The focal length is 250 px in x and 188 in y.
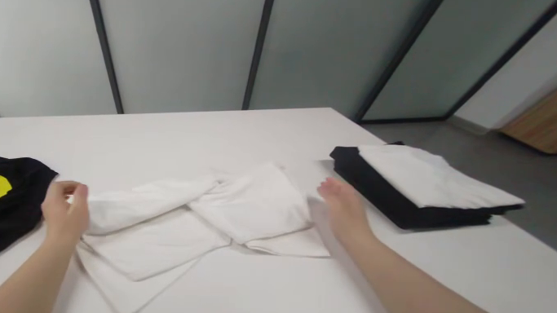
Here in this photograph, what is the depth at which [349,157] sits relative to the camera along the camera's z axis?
670 millimetres

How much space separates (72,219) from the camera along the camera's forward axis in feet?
0.865

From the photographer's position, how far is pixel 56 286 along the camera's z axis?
0.222m

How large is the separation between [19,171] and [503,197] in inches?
37.13

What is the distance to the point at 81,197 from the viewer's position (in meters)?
0.294

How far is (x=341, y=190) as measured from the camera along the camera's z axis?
0.494 metres

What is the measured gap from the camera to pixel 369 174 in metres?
0.624

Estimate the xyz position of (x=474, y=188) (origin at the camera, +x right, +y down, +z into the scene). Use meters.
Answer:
(0.312, 0.082, 0.595)

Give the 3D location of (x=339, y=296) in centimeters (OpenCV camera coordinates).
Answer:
(8.2, 25.3, 37.2)

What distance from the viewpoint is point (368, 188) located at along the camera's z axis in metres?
0.615

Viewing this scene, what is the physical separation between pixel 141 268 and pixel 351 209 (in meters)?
0.343

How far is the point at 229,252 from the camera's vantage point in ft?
1.237

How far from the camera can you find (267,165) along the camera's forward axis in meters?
0.597

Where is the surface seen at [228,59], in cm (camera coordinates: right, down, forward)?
(-35.3, -86.8, 186.5)
